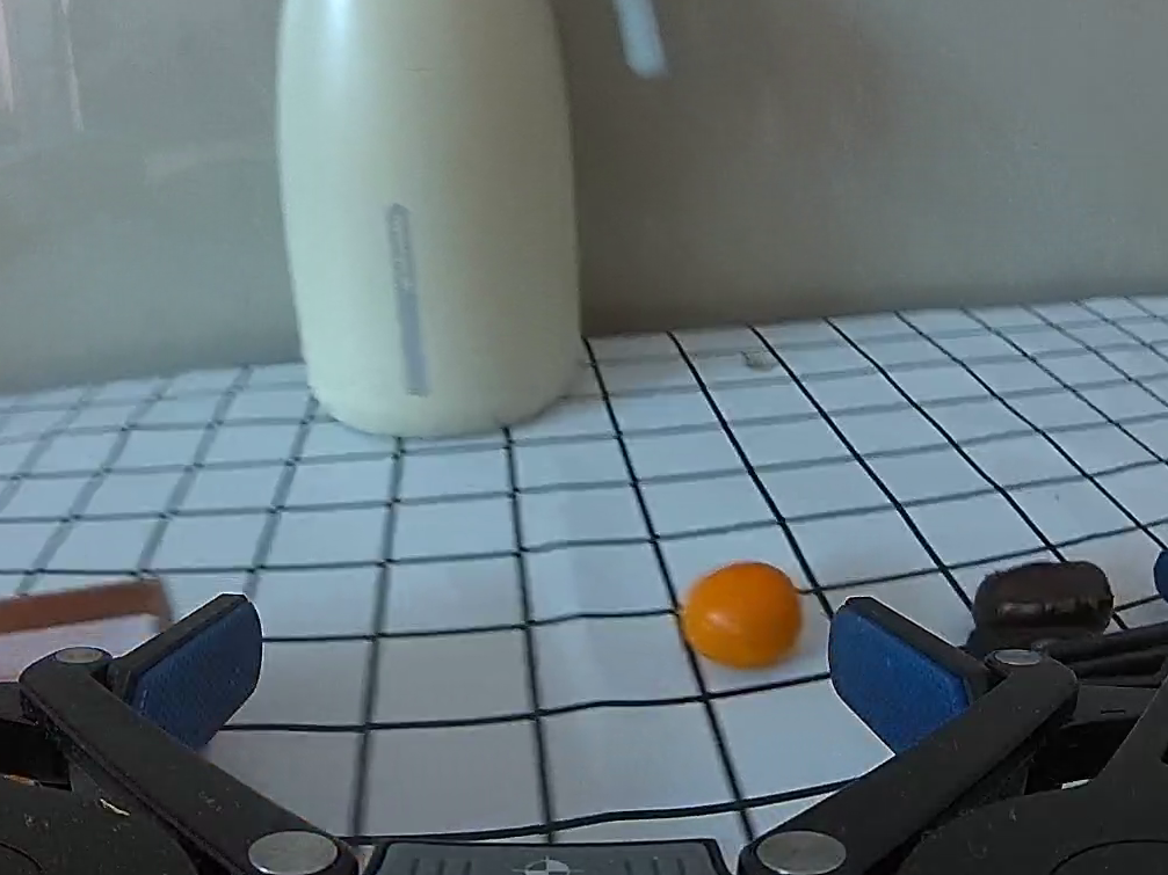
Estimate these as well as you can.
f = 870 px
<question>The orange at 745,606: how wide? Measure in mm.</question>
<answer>It's about 33 mm across.</answer>
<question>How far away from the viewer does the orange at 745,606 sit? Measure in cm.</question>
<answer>About 22.7 cm from the camera.</answer>
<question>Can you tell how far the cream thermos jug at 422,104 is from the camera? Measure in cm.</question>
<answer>The camera is 32.1 cm from the cream thermos jug at 422,104.</answer>
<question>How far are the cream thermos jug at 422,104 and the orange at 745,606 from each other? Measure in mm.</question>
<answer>Roughly 219 mm in a straight line.</answer>
